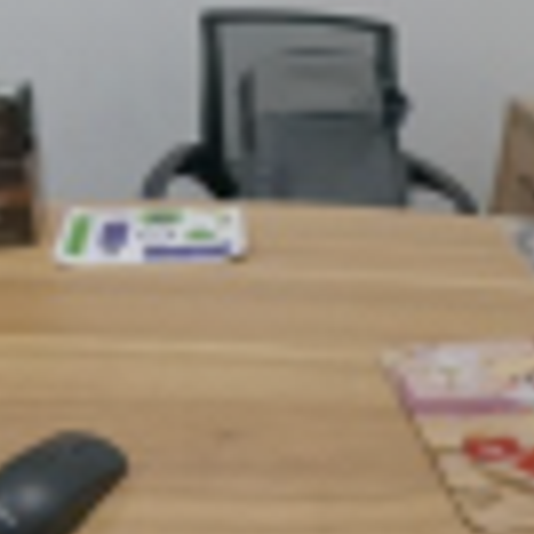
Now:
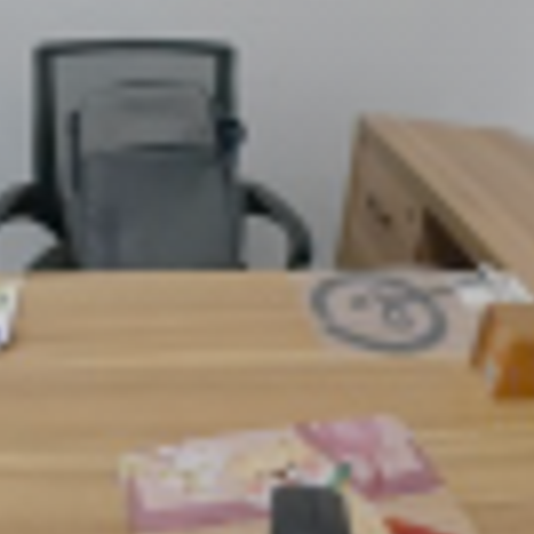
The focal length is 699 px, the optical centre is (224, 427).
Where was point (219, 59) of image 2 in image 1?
[379, 35]
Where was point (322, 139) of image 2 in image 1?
[466, 123]
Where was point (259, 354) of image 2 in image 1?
[482, 281]
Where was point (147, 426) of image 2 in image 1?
[397, 330]
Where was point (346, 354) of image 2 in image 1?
out of view
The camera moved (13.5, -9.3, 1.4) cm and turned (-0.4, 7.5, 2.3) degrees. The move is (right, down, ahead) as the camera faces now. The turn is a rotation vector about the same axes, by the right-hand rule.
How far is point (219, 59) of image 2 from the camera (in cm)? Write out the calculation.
Match in image 1: (379, 35)
Lens distortion: too large to triangulate
Depth ≈ 132.3 cm
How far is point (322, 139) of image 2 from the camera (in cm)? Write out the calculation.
Match in image 1: (466, 123)
Lens distortion: too large to triangulate
Depth ≈ 175.2 cm
